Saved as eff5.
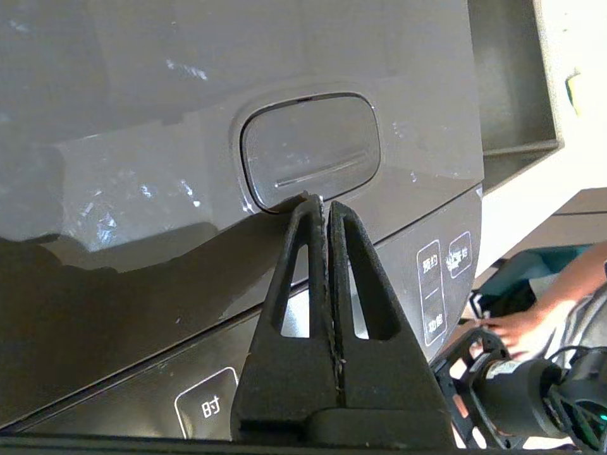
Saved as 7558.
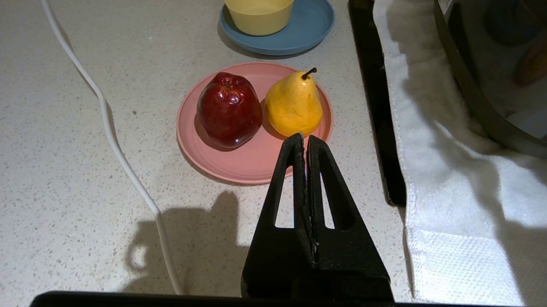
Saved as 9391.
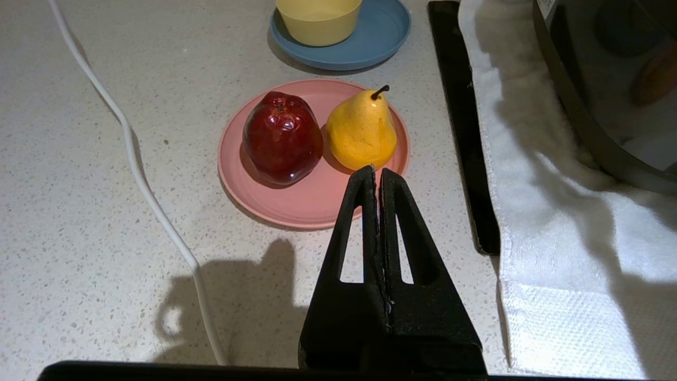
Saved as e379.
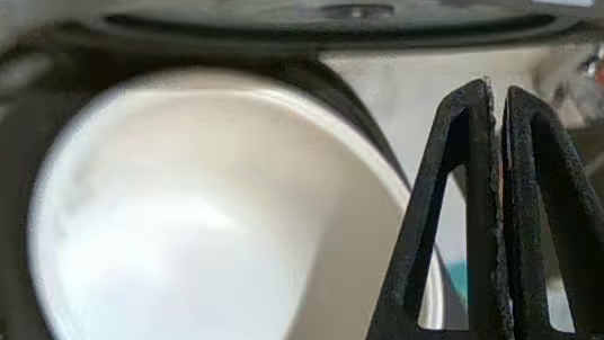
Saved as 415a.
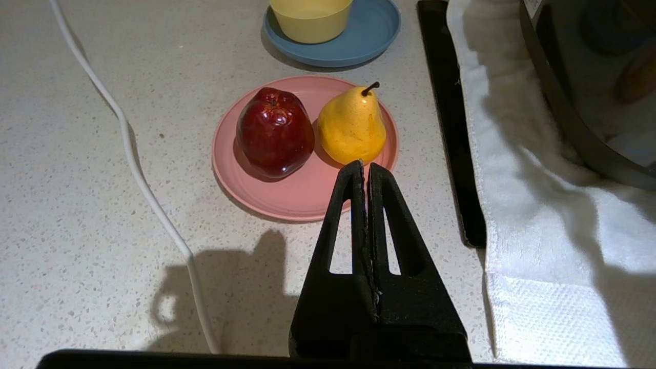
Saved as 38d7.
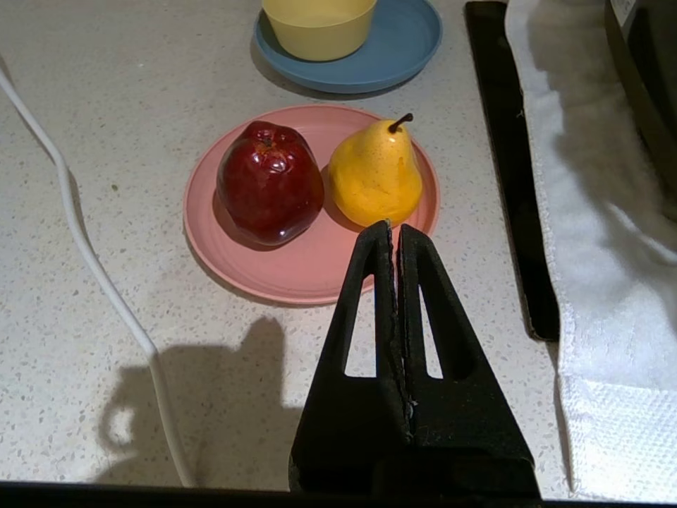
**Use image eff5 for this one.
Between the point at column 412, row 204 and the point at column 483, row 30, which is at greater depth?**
the point at column 483, row 30

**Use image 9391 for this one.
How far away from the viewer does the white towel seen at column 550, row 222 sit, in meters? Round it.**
around 0.33 meters

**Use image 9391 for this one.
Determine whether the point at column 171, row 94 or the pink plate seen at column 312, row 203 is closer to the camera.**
the pink plate seen at column 312, row 203

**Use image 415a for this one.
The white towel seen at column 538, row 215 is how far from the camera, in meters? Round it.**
around 0.33 meters

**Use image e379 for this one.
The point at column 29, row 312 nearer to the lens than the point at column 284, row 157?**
yes

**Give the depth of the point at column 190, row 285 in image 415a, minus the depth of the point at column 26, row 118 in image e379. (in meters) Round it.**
-0.14 meters

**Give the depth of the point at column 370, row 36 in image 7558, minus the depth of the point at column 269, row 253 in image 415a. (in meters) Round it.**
0.18 meters

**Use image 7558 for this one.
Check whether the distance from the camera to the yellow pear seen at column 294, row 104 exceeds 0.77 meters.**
no

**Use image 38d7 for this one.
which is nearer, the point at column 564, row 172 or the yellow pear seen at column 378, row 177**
the yellow pear seen at column 378, row 177

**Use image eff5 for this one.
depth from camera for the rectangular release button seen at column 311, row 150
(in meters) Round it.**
around 0.15 meters

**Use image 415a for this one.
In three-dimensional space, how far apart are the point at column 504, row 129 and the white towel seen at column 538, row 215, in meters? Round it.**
around 0.12 meters

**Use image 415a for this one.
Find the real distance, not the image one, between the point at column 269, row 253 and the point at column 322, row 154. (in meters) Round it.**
around 0.12 meters

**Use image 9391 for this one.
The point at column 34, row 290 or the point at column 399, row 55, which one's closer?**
the point at column 34, row 290

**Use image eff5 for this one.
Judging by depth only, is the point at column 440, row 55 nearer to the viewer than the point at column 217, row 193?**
no

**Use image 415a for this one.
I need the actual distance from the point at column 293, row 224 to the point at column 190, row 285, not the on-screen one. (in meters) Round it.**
around 0.11 meters

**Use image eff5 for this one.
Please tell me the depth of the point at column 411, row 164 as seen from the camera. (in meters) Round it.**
around 0.19 meters

